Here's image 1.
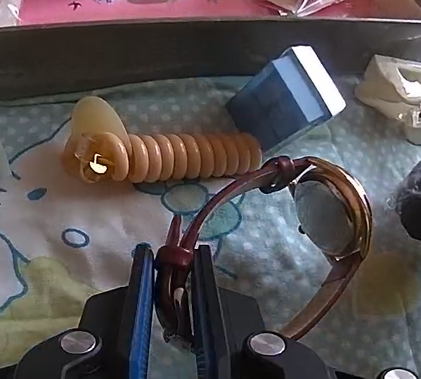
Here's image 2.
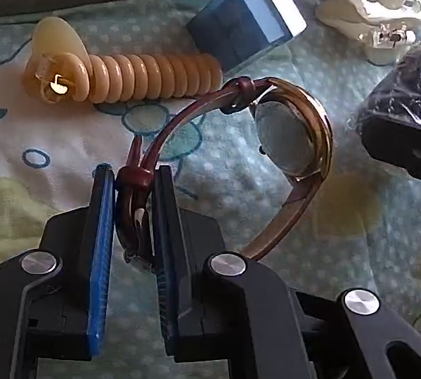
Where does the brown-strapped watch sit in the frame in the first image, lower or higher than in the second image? lower
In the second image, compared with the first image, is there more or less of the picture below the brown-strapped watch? more
